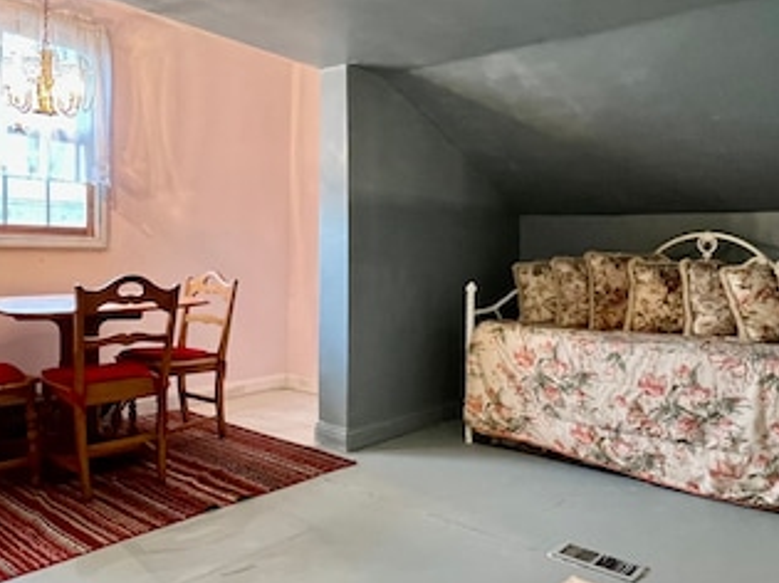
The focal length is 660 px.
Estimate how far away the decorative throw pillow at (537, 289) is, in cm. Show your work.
Endpoints: (531, 260), (540, 325)
Physical span ≈ 37.7 cm
Span in the image = √((540 − 531)² + (325 − 260)²) = 66 px
Distance = focal length × physical span / span in the image = 660 × 37.7 / 66 = 377.0 cm
